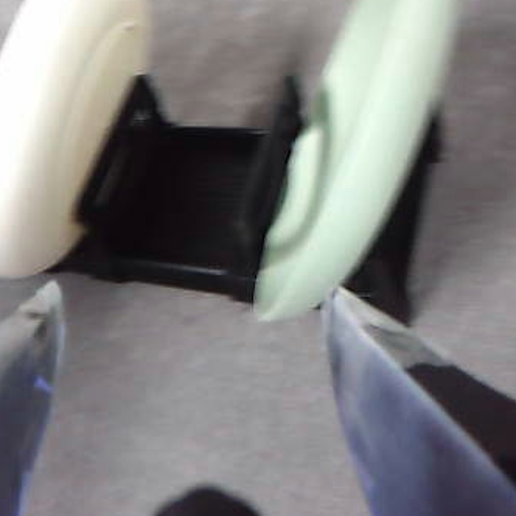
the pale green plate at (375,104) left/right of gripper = Right
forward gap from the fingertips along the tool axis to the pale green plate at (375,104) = 0.120 m
